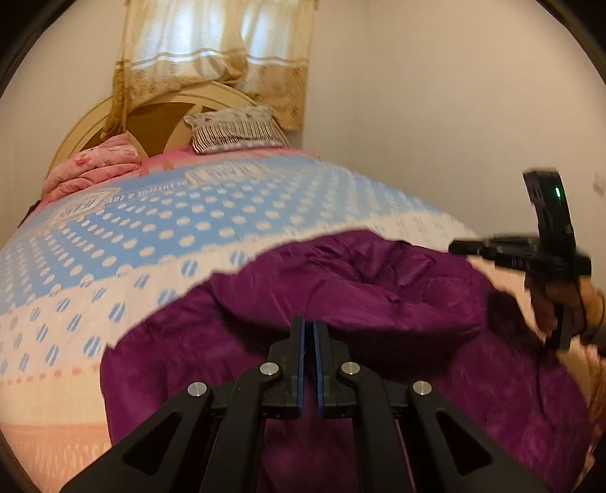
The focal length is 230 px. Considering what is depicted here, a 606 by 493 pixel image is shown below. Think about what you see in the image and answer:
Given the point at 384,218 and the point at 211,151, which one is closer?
the point at 384,218

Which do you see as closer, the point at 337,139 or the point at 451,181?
the point at 451,181

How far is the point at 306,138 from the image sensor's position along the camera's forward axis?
1.719 meters

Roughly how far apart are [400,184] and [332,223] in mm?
1358

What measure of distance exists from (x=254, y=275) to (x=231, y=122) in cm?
139.1

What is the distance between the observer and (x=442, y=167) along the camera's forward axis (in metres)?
1.211

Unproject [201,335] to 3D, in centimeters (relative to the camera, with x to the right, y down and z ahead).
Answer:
(-9.5, 6.8, 19.1)

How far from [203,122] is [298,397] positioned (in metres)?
1.534

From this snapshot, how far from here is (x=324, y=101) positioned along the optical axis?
5.206 ft

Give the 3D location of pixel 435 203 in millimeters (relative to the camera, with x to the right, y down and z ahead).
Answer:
(865, -386, 1343)

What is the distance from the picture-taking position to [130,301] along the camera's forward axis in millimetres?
237

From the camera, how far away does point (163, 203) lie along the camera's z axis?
1.639 ft

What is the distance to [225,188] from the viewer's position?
60.5 centimetres

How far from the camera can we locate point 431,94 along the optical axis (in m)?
1.048

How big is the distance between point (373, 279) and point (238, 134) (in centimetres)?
133.1

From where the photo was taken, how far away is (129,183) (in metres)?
0.678

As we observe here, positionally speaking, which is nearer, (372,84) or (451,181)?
(451,181)
